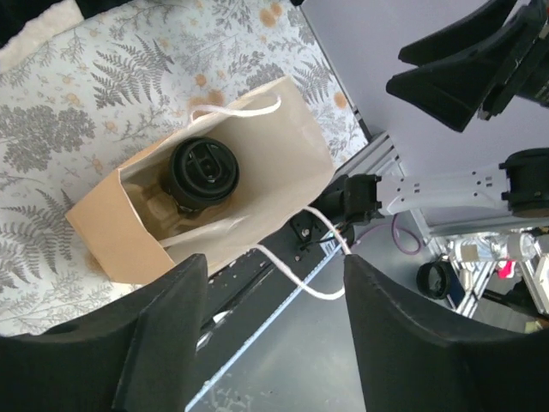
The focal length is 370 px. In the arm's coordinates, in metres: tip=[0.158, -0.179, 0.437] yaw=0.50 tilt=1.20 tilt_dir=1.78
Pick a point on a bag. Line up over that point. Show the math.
Bag: pixel (274, 141)
Going straight down, the gripper lands at: (83, 282)
Error right in the picture ≈ 0.158 m
Error up in the picture ≈ 0.171 m
Picture right, in the arm's axes = (cos(yaw), sin(yaw)) = (cos(0.50), sin(0.50)) = (0.878, 0.479)
Picture up, in the arm's axes = (-sin(yaw), cos(yaw)) = (-0.479, 0.878)
Move = error right * picture right + error up * picture up = 0.158 * (0.878, 0.479) + 0.171 * (-0.479, 0.878) = (0.057, 0.226) m
Target = tip + move = (0.158, -0.179) + (0.057, 0.226) = (0.215, 0.047) m
Length of the move = sqrt(0.057^2 + 0.226^2) = 0.233 m
Lined up to begin with (within 0.02 m)? 0.233 >= 0.02, so no
